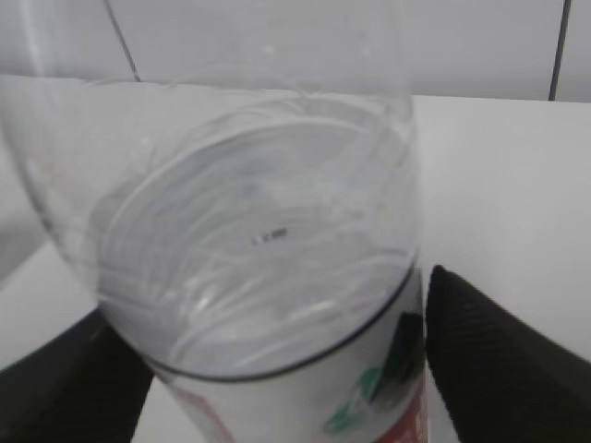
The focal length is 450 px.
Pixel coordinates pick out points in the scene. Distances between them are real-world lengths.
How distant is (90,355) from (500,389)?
7.2cm

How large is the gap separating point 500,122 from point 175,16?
0.32 m

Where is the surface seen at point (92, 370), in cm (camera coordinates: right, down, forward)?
(-3.5, 2.8, 7.8)

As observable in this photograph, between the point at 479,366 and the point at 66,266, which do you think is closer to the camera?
the point at 479,366

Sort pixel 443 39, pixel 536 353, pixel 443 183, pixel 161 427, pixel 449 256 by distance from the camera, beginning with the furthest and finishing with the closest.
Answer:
pixel 443 39 > pixel 443 183 > pixel 449 256 > pixel 161 427 > pixel 536 353

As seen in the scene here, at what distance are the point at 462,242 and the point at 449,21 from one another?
180 millimetres

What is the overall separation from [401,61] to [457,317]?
313 millimetres

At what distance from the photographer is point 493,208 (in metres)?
0.26

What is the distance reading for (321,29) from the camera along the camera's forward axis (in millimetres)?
388

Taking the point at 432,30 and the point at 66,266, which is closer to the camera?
the point at 66,266

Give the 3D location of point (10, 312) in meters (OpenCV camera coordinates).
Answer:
(-0.175, 0.066, 0.278)

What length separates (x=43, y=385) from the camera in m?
0.07

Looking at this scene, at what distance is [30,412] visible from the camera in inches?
2.53

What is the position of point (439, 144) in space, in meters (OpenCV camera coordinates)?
(0.096, -0.041, 0.310)

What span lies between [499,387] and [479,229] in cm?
17.8

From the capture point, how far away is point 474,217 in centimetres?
25.4

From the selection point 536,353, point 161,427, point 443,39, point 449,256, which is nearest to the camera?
point 536,353

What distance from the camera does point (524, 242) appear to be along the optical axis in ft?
0.77

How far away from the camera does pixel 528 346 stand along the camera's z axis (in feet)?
0.25

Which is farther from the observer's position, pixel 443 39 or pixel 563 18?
pixel 443 39

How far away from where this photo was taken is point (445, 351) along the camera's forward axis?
0.10 meters

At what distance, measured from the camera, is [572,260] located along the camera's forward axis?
8.64 inches

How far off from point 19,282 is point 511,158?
324mm
